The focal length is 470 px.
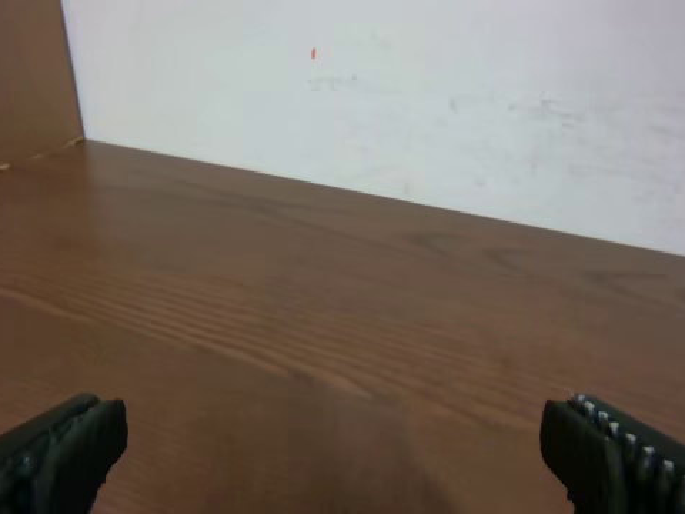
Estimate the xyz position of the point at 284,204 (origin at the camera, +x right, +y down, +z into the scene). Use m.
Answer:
(-0.072, -0.065, 0.580)

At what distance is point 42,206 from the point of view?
0.52 meters

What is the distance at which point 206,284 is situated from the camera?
42.1 centimetres

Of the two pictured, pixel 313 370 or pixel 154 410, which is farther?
pixel 313 370

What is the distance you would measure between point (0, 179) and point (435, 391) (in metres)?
0.57

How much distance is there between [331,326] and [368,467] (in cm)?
13.2

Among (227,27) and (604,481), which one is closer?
(604,481)

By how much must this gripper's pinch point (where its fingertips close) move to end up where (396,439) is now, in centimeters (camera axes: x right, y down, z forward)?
(3.6, 8.4, 20.4)

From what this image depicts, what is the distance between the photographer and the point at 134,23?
0.60 m

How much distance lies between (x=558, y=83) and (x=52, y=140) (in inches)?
26.37

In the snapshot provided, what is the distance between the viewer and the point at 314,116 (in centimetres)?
60.3

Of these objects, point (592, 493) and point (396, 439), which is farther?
point (396, 439)

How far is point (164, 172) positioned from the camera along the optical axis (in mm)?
630

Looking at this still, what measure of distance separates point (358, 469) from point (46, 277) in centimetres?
32.0

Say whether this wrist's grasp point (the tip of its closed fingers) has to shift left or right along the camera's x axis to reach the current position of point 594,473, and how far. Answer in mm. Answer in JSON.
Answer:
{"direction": "right", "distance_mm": 48}

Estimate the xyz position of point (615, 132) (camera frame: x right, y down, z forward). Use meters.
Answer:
(0.311, -0.142, 0.528)

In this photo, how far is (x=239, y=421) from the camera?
298 mm

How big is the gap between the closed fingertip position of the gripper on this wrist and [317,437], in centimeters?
21.5

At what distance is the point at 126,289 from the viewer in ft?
1.32

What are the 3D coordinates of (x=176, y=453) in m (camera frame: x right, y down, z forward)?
(-0.099, 0.117, 0.274)

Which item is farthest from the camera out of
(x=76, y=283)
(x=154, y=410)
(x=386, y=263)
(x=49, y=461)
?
(x=386, y=263)

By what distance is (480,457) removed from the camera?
0.29 metres

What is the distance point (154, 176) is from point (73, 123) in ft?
0.60

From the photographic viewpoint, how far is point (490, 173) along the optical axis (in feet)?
1.92

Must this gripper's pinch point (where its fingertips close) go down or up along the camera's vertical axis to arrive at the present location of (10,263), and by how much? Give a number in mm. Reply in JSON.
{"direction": "up", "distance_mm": 28}

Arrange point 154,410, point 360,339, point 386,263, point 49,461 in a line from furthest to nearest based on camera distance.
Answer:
point 386,263 > point 360,339 > point 154,410 > point 49,461

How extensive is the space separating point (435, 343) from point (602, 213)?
0.33m
